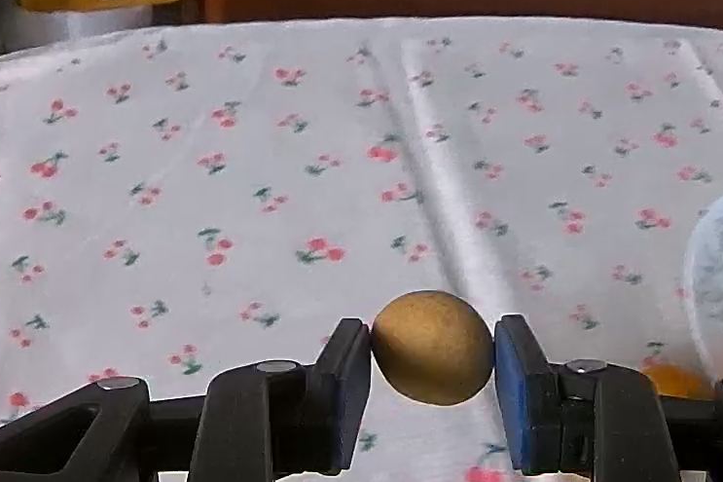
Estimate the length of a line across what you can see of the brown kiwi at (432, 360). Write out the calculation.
Actual size ≈ 2.4 cm
Edge pixels: (429, 292), (435, 405)
Size in pixels = √((435 − 429)² + (405 − 292)²) = 113 px
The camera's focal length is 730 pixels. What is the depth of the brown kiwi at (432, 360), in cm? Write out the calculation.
Depth = focal length × actual size / size in pixels = 730 × 2.4 / 113 = 15.5 cm
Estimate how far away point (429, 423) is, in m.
0.238
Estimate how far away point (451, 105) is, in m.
0.364
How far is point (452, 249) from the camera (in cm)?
29.7
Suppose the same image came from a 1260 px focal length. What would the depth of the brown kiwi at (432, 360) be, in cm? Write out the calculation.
Depth = focal length × actual size / size in pixels = 1260 × 2.4 / 113 = 26.8 cm
